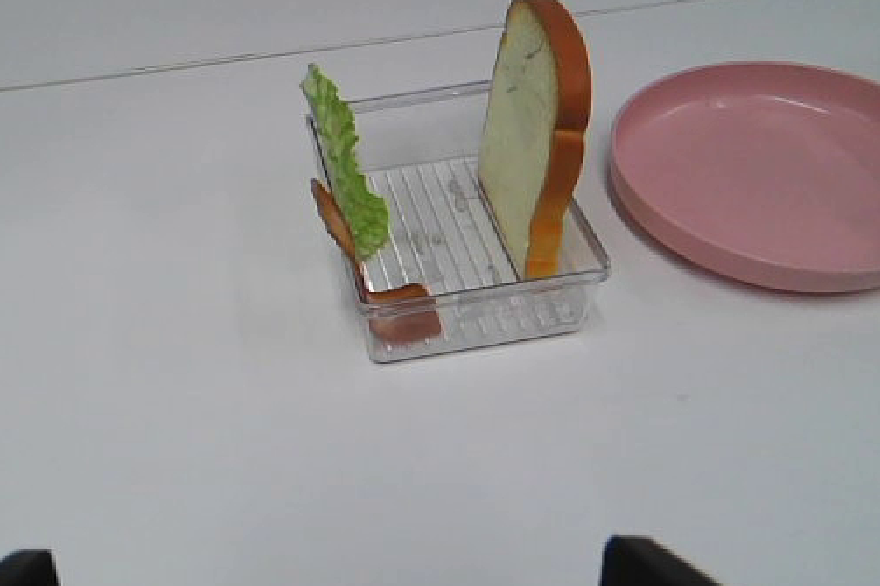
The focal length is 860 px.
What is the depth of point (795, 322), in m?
0.480
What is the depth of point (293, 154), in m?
0.606
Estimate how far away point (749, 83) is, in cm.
59.8
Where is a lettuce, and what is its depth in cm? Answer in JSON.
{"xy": [364, 209], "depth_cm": 50.7}
